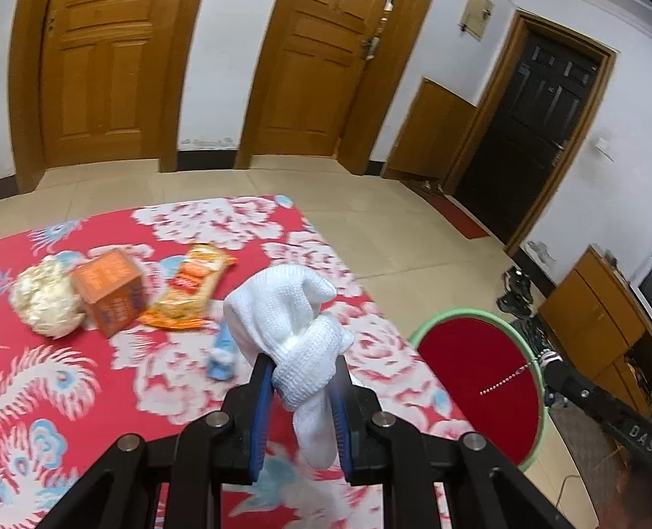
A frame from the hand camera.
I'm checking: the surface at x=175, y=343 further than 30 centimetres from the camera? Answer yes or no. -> no
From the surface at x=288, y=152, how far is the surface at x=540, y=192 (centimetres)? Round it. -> approximately 194 centimetres
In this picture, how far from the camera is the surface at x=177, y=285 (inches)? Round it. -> approximately 9 inches
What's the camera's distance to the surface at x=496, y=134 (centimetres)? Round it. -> approximately 215 centimetres
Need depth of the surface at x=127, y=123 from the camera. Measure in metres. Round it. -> approximately 1.28 metres
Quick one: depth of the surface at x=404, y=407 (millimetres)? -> approximately 224 millimetres
